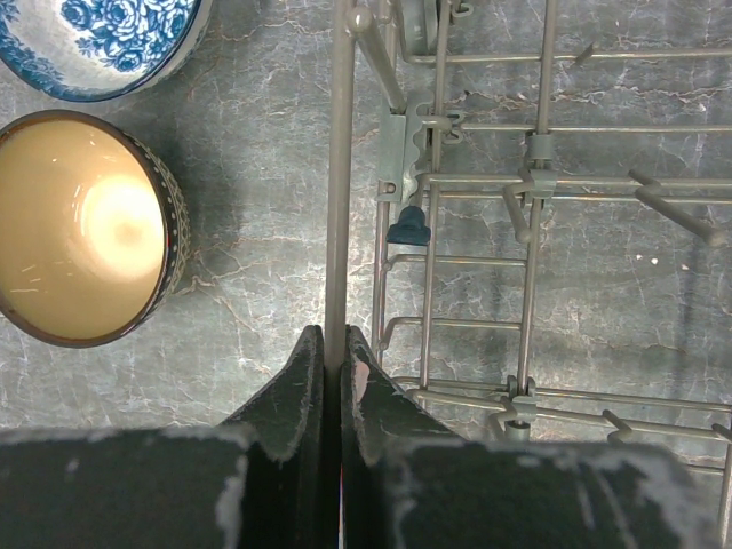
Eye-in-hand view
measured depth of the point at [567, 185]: 245 millimeters.
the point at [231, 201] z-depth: 271 millimeters.
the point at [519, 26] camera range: 239 millimeters.
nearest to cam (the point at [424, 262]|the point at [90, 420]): The point at [424, 262].
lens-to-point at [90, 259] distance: 272 millimeters.
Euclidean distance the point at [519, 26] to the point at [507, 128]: 48 millimeters.
